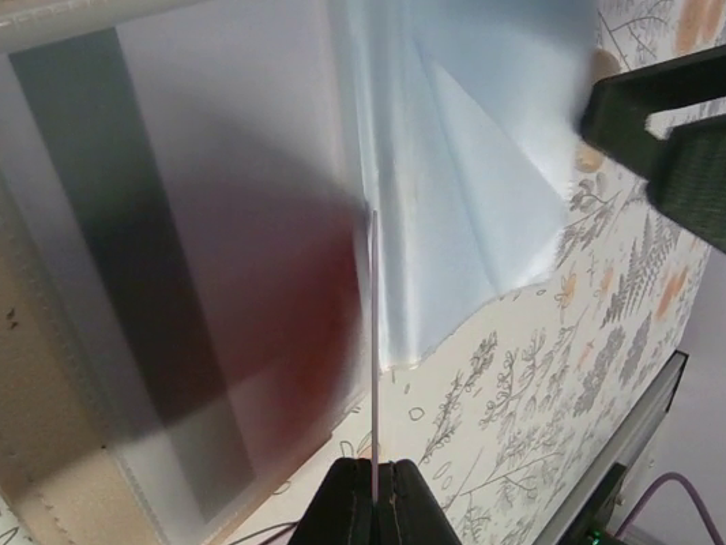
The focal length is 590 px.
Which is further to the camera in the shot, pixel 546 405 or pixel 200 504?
pixel 546 405

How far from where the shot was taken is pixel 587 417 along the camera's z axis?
1.266 ft

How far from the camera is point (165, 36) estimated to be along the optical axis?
8.0cm

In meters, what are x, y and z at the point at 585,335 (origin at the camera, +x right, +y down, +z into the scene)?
(0.117, 0.033, 0.309)

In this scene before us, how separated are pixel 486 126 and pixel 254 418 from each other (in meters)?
0.09

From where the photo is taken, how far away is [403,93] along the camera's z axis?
0.394ft

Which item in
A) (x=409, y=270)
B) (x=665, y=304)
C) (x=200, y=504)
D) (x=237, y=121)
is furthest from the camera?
(x=665, y=304)

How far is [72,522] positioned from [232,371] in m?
0.03

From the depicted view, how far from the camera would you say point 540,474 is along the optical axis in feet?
1.11

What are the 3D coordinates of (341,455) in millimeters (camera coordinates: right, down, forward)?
(-6, 49, 156)

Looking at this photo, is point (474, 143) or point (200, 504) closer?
point (200, 504)

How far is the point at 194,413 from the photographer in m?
0.10

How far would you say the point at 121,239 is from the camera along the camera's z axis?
0.276ft

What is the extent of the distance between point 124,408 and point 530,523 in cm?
32.8

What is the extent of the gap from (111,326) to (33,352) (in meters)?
0.01

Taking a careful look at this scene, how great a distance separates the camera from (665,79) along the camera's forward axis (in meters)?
0.14

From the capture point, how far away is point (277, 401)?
4.78 inches

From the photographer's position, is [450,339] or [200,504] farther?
[450,339]

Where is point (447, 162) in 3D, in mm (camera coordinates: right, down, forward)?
(20, -26, 138)

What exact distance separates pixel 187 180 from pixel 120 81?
17 millimetres

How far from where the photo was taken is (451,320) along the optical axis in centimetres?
16.1

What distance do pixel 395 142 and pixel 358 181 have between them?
0.01 metres

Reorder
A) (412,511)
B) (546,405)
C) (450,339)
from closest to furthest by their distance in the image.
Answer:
1. (412,511)
2. (450,339)
3. (546,405)
